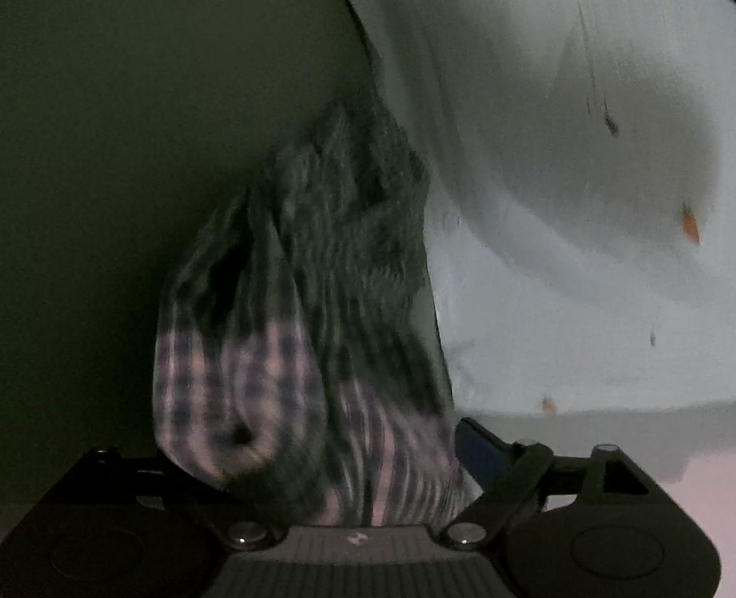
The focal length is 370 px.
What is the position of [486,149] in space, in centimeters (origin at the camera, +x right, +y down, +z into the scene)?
(16.5, -21.1, 47.8)

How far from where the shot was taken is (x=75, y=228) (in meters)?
0.123

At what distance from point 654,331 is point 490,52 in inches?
20.50

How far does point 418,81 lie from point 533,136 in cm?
17.3

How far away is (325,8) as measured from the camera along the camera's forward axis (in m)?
0.342

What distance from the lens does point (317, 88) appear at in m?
0.325

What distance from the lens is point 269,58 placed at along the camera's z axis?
0.253 meters

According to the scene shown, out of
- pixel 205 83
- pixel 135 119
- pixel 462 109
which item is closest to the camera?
pixel 135 119

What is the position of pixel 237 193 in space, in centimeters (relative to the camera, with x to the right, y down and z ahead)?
(-8.2, -6.8, 22.0)

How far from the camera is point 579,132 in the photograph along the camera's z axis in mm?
390

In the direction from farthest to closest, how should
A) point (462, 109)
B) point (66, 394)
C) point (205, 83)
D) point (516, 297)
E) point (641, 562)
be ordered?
point (516, 297)
point (462, 109)
point (205, 83)
point (66, 394)
point (641, 562)

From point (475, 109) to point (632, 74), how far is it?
0.223m

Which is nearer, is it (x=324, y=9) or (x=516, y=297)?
(x=324, y=9)

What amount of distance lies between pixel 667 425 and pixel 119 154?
0.942 metres

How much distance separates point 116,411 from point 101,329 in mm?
38

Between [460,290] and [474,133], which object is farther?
[460,290]

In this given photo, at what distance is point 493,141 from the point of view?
46.3 centimetres

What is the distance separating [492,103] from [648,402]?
0.671 m

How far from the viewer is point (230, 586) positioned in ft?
0.135

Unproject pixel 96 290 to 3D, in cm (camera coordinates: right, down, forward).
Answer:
(-11.9, -0.7, 13.4)

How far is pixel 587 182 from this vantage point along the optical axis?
42.9 cm

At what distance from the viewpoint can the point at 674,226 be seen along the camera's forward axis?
39.3cm

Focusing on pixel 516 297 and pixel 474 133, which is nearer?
pixel 474 133
